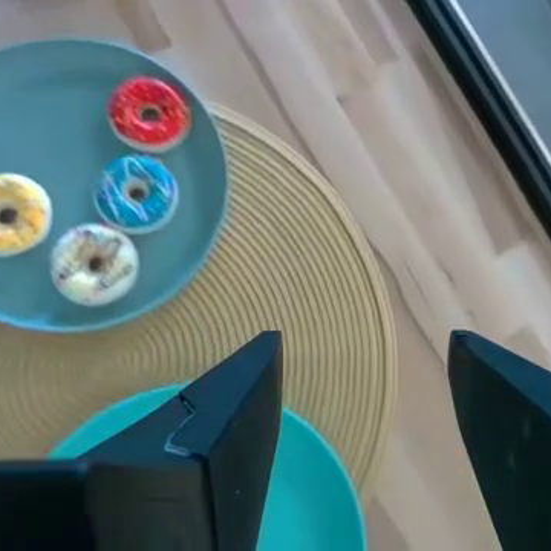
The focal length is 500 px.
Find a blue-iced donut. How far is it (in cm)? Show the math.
Location: (136, 198)
Edges: (119, 230), (155, 159)
Apparent span = √((155 - 119)² + (230 - 159)²) = 80 px
Real span ≈ 5.0 cm
Distance = focal length × real span / apparent span = 500 × 5.0 / 80 = 31.2 cm
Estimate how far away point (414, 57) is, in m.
0.39
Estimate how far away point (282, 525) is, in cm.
30.7
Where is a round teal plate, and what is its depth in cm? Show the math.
Location: (14, 120)
Edges: (61, 40), (61, 331)
Apparent span = 331 - 40 = 291 px
Real span ≈ 18.5 cm
Distance = focal length × real span / apparent span = 500 × 18.5 / 291 = 31.8 cm
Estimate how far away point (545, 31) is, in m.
1.46
